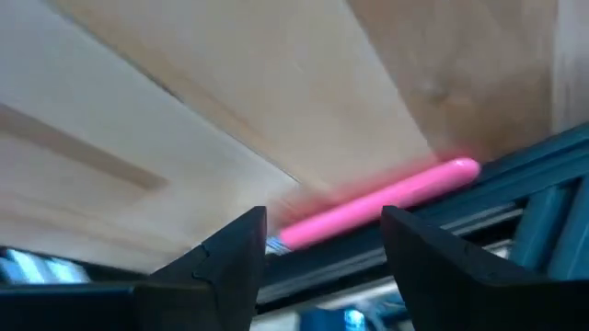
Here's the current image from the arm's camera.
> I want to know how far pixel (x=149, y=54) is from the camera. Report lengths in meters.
Approximately 0.081 meters.
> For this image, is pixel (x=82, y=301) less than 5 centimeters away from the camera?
Yes.
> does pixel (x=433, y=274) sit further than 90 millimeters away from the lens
No.
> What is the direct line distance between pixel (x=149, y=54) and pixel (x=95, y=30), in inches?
0.5 inches or so.
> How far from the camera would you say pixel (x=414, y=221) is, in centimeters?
9.0 centimeters, roughly.
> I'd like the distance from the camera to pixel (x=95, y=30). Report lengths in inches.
Depth: 2.9 inches.
